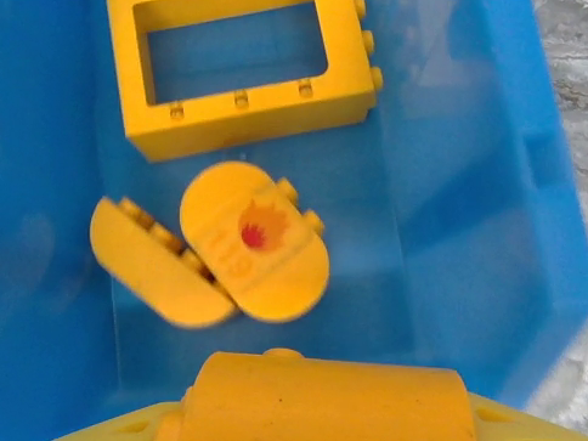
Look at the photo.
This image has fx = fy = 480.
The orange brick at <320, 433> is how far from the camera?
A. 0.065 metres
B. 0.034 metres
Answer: A. 0.065 metres
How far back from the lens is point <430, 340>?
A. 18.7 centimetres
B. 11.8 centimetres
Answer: A. 18.7 centimetres
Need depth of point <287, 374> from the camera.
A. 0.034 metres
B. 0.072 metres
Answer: B. 0.072 metres
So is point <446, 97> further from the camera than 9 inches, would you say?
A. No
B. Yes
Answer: A. No
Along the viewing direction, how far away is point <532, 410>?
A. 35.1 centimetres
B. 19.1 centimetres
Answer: B. 19.1 centimetres
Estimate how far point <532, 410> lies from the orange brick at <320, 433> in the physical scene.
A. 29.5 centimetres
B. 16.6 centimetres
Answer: B. 16.6 centimetres
